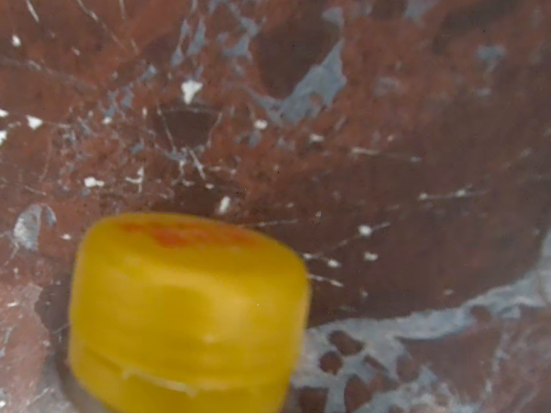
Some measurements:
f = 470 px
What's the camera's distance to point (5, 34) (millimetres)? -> 100 mm
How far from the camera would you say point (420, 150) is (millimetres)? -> 112 mm
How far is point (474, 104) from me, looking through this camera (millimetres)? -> 112 mm
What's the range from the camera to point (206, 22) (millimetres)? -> 105 mm
